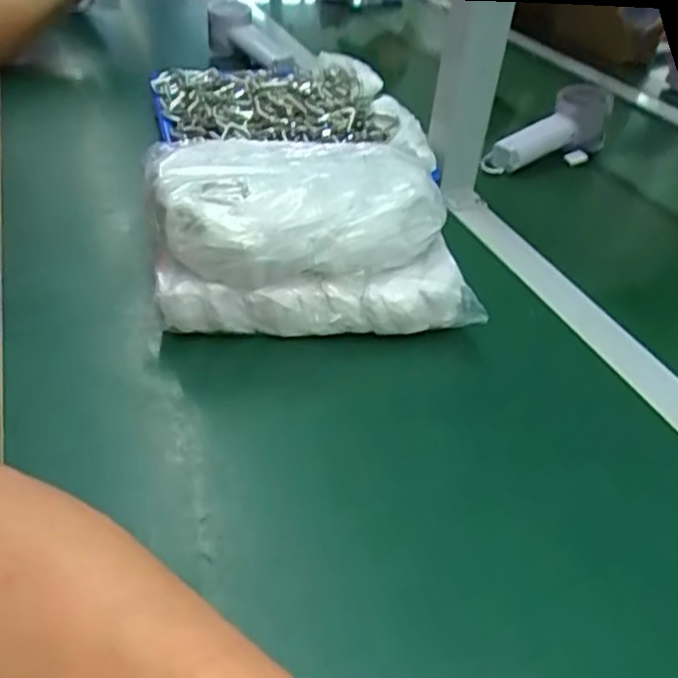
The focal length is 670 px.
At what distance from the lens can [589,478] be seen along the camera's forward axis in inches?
16.10

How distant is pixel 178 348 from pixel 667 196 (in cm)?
91.0

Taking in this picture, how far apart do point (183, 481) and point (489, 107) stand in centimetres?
42.5

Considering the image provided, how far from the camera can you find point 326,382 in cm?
43.9

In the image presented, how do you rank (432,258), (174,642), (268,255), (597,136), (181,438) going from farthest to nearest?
(597,136)
(432,258)
(268,255)
(181,438)
(174,642)

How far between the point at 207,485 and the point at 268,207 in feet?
0.59

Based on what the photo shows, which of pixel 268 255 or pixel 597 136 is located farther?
pixel 597 136

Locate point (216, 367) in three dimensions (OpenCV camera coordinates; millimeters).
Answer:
(-83, 19, 452)

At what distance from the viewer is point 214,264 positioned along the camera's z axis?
16.79 inches

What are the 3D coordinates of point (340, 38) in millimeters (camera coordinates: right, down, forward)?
(4, -900, 1992)

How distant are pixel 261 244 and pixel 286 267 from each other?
0.075 feet

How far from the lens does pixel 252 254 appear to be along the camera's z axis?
0.42 m

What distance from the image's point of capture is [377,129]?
2.180ft

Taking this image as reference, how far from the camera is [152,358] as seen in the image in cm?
45.5

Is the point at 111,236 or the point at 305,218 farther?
the point at 111,236

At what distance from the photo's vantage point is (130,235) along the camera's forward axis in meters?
0.55

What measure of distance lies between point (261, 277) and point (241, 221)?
39 mm

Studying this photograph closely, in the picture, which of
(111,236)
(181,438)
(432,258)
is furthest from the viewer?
(111,236)

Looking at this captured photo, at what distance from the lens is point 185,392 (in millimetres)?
435

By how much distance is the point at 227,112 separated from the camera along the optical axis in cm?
65.4

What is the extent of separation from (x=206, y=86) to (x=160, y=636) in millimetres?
581

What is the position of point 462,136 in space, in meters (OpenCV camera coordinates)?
(0.110, -0.181, 0.594)
